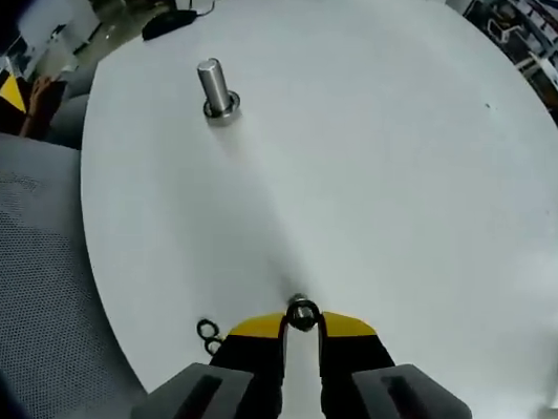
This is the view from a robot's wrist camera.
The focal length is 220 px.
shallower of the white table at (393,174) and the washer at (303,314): the washer
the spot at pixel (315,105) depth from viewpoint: 8 inches
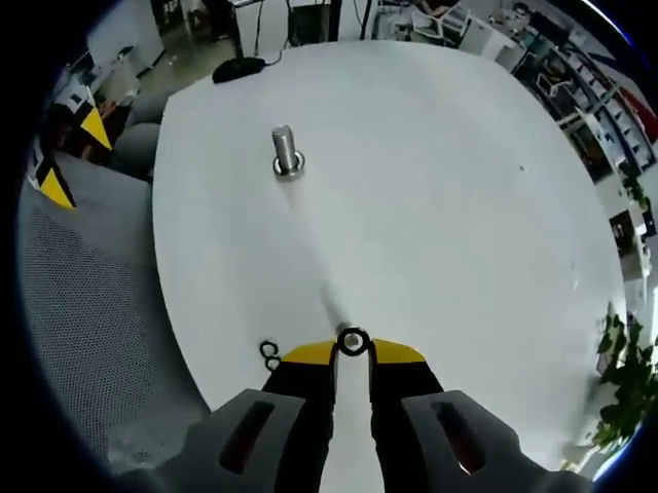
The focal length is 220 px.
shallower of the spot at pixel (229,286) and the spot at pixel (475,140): the spot at pixel (229,286)
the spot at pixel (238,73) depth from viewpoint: 11 inches
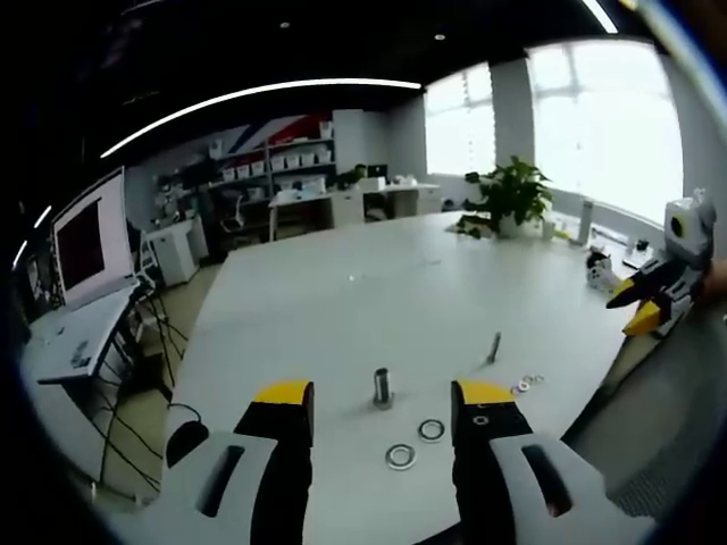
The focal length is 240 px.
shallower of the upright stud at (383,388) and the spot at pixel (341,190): the upright stud at (383,388)
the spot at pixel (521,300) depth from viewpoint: 20 inches
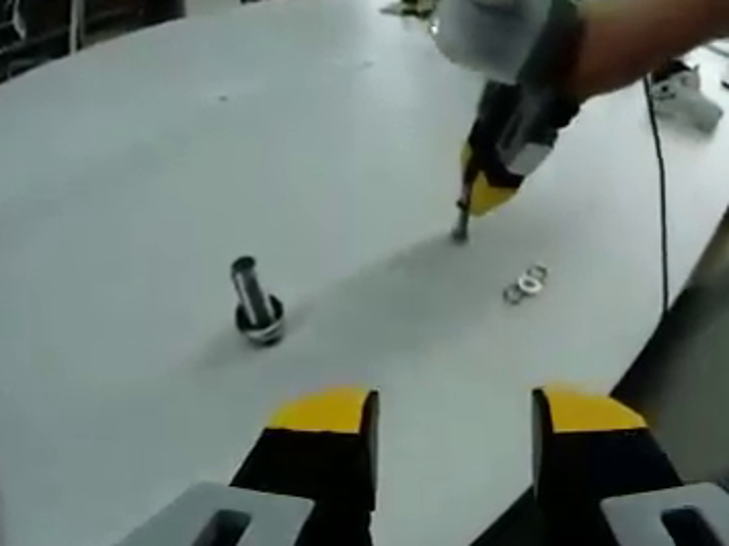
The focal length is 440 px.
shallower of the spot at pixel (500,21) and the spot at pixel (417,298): the spot at pixel (500,21)
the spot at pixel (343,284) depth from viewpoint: 13 inches
